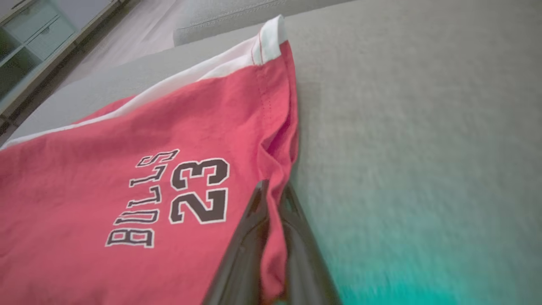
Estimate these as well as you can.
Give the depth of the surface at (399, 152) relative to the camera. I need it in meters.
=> Roughly 0.10 m.
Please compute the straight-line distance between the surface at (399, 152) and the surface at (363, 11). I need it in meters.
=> approx 0.15 m
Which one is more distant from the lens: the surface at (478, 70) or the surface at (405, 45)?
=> The surface at (405, 45) is further away.
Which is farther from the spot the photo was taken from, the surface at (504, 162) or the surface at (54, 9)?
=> The surface at (54, 9) is more distant.
